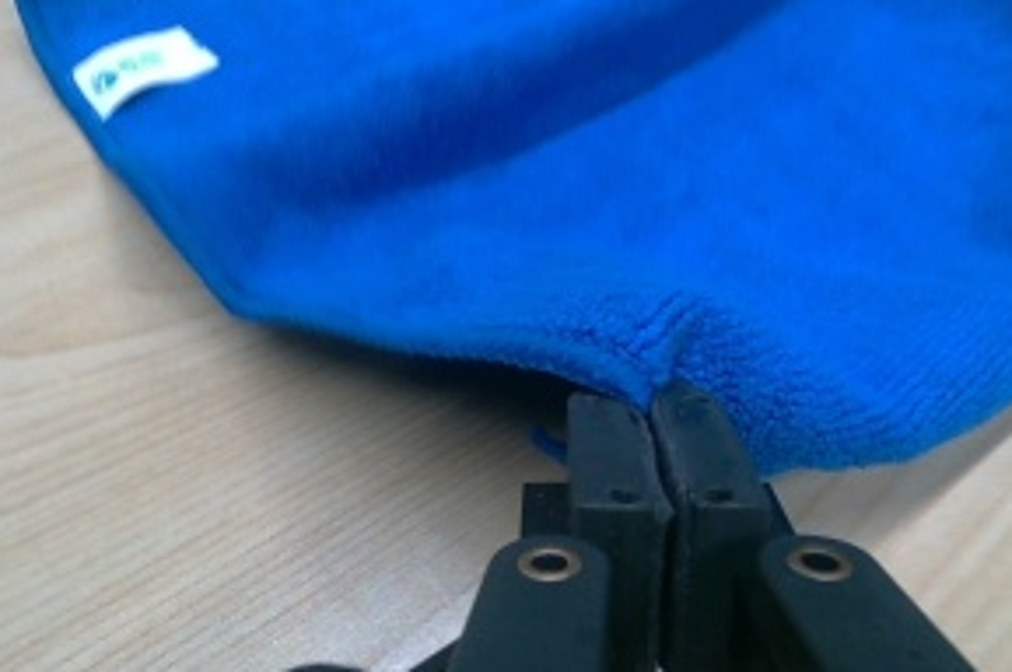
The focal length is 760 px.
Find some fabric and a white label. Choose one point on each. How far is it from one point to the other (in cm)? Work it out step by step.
Fabric: pixel (796, 194), depth ≈ 20.4 cm
White label: pixel (155, 57), depth ≈ 20.7 cm
Difference across the image ≈ 17.9 cm
Depth difference = 20.7 - 20.4 = 0.3 cm
Total distance = √(difference across the image² + depth difference²) = √(17.9² + 0.3²) = 17.9 cm
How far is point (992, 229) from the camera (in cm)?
20.7
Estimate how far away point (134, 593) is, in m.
0.134
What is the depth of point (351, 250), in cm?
18.5
